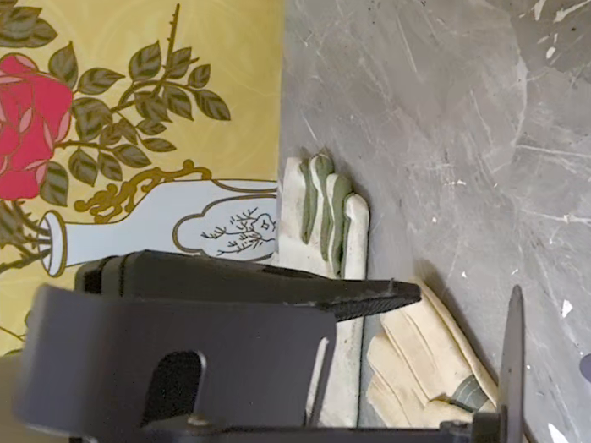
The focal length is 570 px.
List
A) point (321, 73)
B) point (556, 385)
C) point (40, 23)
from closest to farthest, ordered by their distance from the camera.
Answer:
point (556, 385)
point (321, 73)
point (40, 23)

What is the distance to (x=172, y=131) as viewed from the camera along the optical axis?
2.355 ft

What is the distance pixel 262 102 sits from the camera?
73.1cm

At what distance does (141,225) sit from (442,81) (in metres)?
0.434

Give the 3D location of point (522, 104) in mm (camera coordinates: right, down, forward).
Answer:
(143, -71, 345)

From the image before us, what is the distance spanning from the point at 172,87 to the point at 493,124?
1.379 ft

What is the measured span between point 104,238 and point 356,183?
325 mm

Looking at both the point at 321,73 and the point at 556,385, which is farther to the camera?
the point at 321,73

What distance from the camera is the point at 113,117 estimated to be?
0.700 meters

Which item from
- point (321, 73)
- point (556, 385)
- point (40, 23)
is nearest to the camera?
point (556, 385)

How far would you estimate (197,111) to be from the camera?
2.357 feet

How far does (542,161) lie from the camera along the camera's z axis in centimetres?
33.4

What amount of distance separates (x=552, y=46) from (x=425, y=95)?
12.5cm

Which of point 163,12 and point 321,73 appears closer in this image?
point 321,73

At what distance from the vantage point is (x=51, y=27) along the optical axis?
0.659 metres

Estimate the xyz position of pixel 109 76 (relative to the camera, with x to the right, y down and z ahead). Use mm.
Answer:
(-169, -134, 685)

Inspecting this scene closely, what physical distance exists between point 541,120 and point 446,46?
0.105 m

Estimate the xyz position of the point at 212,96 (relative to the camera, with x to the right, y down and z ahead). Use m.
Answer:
(-0.079, -0.128, 0.717)

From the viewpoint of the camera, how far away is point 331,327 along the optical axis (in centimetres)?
18.2

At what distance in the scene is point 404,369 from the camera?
0.469m

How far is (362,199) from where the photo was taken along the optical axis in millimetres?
524

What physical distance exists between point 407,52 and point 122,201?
0.396 meters
